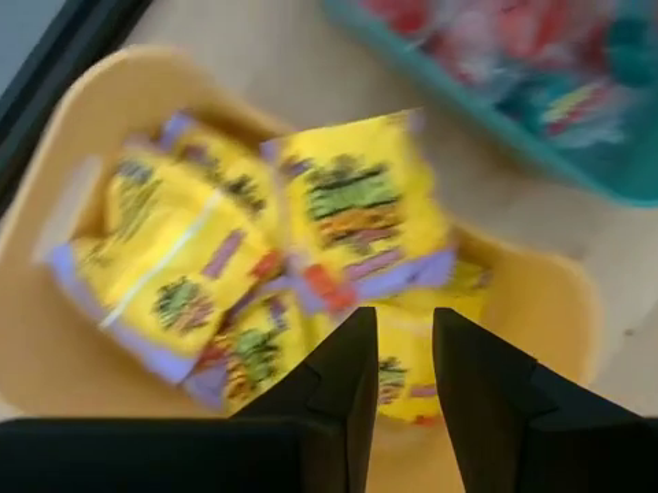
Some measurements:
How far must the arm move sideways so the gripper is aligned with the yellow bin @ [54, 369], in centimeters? left: 13.6 cm
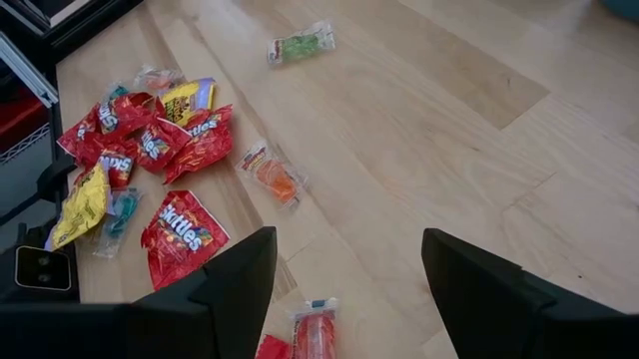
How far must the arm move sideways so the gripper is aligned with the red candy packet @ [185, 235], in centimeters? left: 12.5 cm
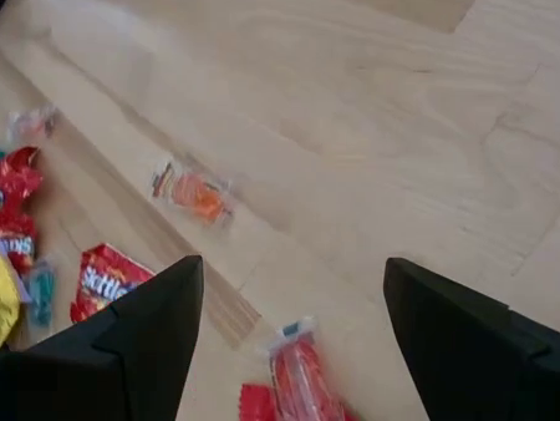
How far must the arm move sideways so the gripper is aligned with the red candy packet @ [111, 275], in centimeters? left: 11.4 cm
